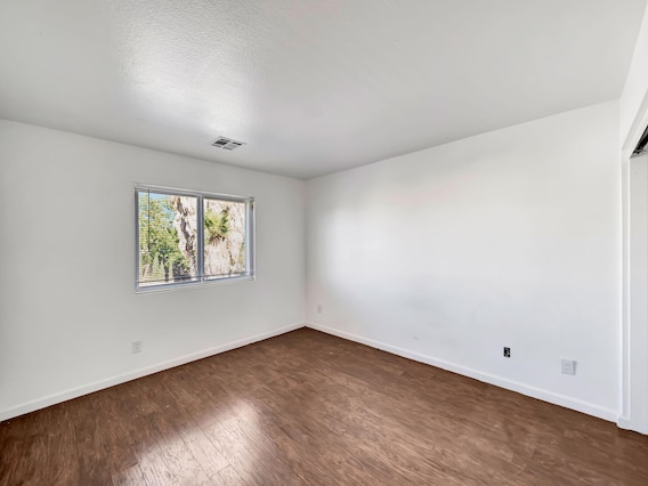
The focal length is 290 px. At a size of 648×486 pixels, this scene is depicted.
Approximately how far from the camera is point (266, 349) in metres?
3.84

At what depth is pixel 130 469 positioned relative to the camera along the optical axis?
6.08ft

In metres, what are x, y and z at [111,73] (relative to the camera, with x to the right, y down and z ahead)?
(-1.32, -1.05, 1.80)

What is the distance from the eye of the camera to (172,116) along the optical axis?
7.90ft

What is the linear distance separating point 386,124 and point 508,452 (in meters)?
2.70

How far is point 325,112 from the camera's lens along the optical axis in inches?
93.4

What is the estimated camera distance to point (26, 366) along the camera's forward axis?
2489mm

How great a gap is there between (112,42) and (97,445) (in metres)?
2.61

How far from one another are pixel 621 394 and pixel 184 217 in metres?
4.47

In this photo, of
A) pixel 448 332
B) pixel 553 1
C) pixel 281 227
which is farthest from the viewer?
pixel 281 227

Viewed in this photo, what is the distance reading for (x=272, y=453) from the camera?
1.97m

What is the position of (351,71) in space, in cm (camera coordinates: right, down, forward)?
(18, -109, 183)

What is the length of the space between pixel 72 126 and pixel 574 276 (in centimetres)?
452

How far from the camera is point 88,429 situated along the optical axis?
2247 mm

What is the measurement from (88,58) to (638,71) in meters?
3.08

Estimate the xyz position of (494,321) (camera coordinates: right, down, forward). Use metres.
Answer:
(1.69, 0.77, 2.83)

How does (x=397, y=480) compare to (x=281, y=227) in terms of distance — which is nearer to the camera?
(x=397, y=480)

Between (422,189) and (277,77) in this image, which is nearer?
(277,77)

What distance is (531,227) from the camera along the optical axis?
2.61 meters

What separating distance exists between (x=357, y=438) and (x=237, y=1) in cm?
270

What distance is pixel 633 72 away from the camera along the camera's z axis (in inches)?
67.2

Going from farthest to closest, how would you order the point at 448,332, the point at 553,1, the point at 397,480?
1. the point at 448,332
2. the point at 397,480
3. the point at 553,1

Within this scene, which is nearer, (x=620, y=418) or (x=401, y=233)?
(x=620, y=418)
